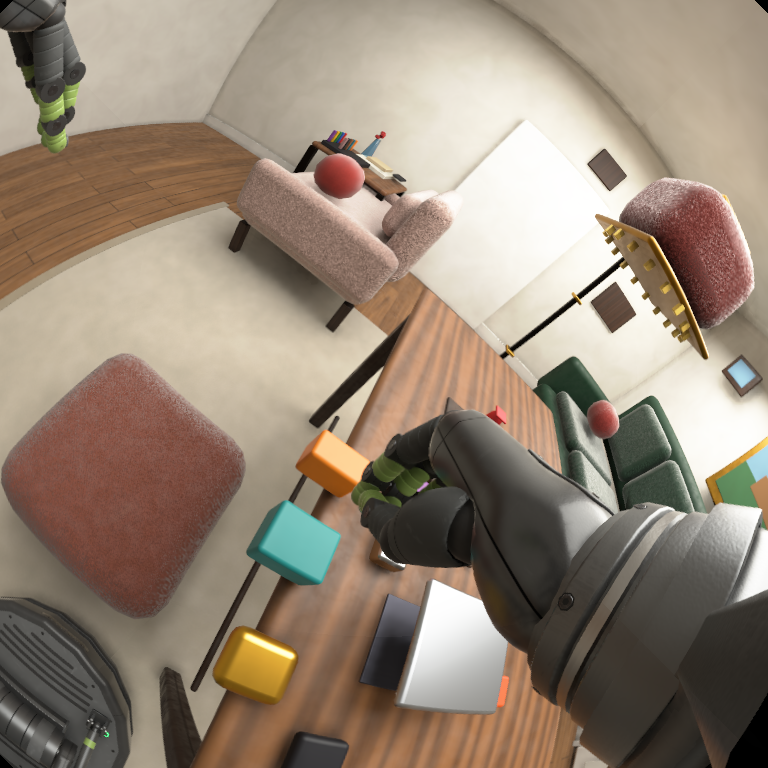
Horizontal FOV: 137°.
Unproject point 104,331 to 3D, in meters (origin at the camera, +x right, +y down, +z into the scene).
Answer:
(-1.094, -0.205, 0.913)

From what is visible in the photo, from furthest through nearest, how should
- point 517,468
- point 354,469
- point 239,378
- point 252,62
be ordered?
point 252,62 → point 239,378 → point 354,469 → point 517,468

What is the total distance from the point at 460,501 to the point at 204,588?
1036 mm

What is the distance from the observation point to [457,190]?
240.5 centimetres

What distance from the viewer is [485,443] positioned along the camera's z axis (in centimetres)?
10.7

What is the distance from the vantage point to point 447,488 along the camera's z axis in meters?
0.10

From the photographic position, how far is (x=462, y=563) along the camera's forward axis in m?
0.09

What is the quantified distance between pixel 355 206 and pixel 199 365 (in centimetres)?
119.2

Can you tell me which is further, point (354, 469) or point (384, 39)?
point (384, 39)

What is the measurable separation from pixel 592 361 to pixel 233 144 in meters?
4.52

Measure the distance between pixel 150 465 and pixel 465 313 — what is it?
117.20 inches

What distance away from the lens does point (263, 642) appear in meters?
0.21

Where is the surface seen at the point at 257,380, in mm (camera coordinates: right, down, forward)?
(-535, -15, 1290)

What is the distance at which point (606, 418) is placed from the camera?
1.88m

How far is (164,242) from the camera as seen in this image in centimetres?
131.5

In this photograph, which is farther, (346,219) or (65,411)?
(346,219)

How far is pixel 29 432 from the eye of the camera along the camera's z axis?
0.43 metres

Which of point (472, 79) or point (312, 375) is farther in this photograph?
point (472, 79)

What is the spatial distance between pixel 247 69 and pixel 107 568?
161.08 inches

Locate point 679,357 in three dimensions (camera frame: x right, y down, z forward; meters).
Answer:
(3.338, -0.299, 2.541)

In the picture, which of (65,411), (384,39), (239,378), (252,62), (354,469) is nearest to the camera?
(354,469)

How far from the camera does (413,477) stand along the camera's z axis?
7.37 inches

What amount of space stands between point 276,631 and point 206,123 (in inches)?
170.05
